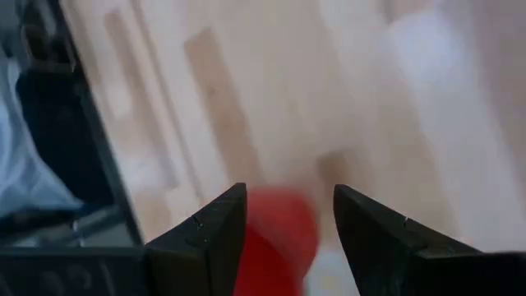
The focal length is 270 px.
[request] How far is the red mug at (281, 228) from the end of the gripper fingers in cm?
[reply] About 8.2 cm
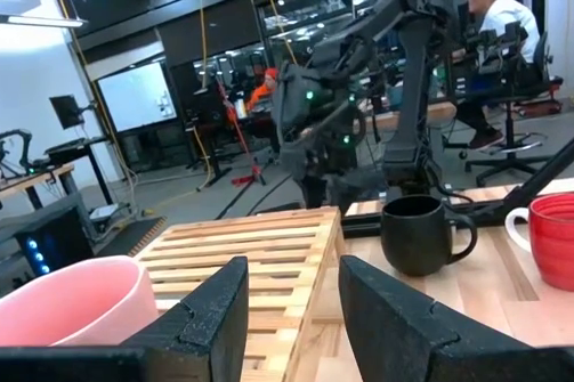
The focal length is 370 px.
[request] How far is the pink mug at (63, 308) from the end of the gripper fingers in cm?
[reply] About 16.8 cm
